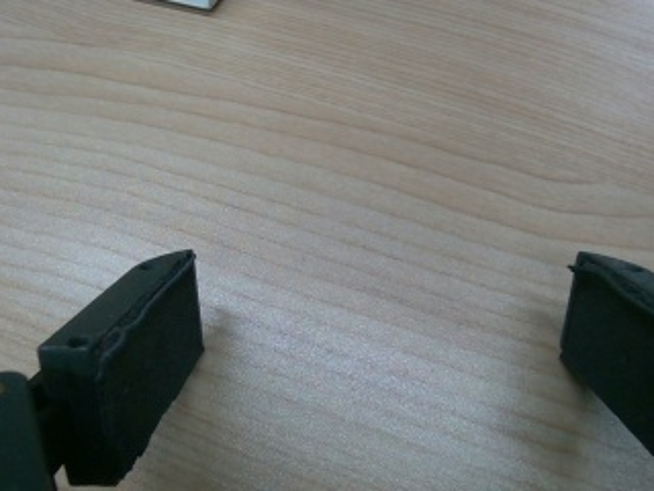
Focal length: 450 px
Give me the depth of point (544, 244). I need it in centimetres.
Along the camera's viewing axis, point (544, 244) is 11.2 centimetres out.
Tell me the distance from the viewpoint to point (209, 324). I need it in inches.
Seen from the camera, point (209, 324) lies at a depth of 4.2 inches.
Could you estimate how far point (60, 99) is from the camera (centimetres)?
The camera sees point (60, 99) at a depth of 14.1 centimetres.
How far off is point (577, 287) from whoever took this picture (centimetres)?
Point (577, 287) has a depth from the camera of 8.1 centimetres.
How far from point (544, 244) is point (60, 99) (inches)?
The Euclidean distance from point (60, 99) to point (544, 244) measures 5.9 inches.
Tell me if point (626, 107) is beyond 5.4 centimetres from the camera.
yes
